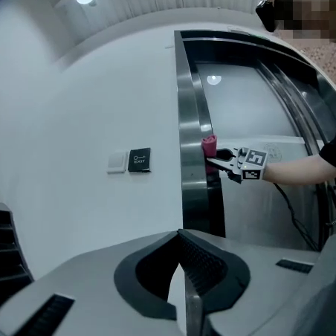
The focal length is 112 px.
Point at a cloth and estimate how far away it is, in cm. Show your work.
Pixel: (208, 143)
Edge pixels: (208, 135), (208, 157)
Apparent size = 157 - 135 = 22 px
Physical size ≈ 7.1 cm
Depth = focal length × physical size / apparent size = 112 × 7.1 / 22 = 36.1 cm
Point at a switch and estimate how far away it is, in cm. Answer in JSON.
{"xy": [117, 162], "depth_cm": 41.8}
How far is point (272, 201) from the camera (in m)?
0.48
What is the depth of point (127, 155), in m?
0.43
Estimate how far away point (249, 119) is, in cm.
63.9
